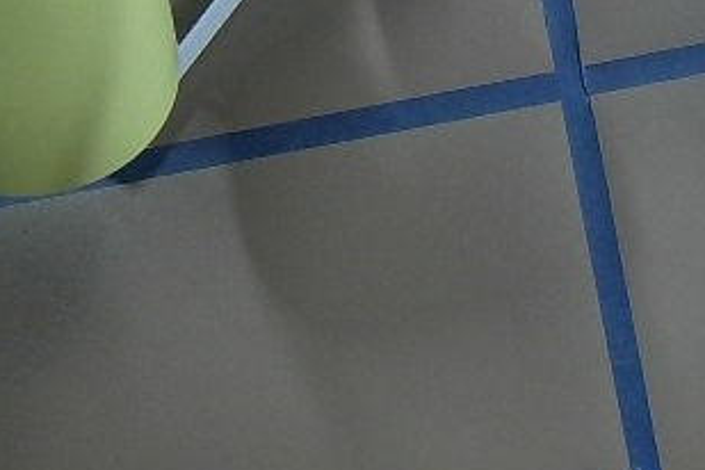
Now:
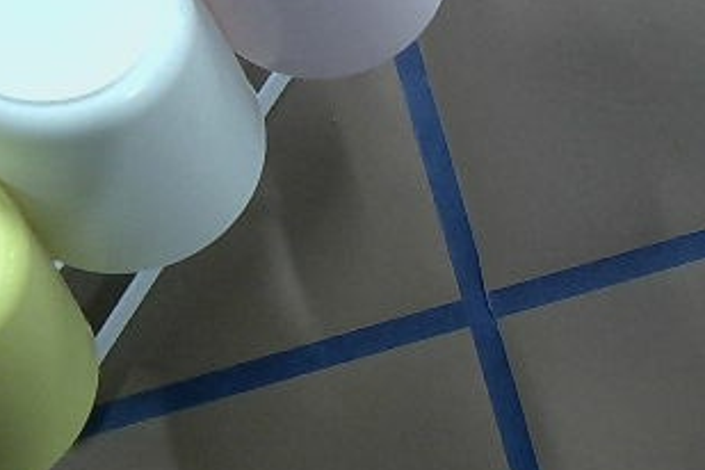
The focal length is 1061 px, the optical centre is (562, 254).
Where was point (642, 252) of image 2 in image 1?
out of view
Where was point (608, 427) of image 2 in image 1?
[698, 220]
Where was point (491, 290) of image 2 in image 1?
[588, 64]
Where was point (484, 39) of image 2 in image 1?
out of view
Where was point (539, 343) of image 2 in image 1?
[634, 125]
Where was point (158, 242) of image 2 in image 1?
out of view
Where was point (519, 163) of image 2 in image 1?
out of view
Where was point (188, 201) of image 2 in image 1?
out of view
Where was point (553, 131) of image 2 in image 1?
out of view
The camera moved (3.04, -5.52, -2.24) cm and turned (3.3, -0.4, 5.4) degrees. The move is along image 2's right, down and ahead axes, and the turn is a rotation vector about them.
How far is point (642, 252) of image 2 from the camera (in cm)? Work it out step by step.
In image 1: out of view, so can't triangulate
Estimated depth ≈ 37.2 cm
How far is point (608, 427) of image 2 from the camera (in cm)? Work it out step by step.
In image 1: (698, 220)
Lens distortion: small
With the camera's turn undone = (698, 220) rotated by (-3.3, 0.4, -5.4) degrees = (705, 268)
Parallax in y = 268 − 427 = -159 px
Pixels from centre = 268 − 254 = 14 px
Depth = (focal length × move down − pixels from centre × move ahead) / parallax = (1061 × (-5.52) − 14 × (-2.24)) / (-159) = (-5856.72 − (-31.36)) / (-159) = -5825.36 / (-159) = 36.6 cm
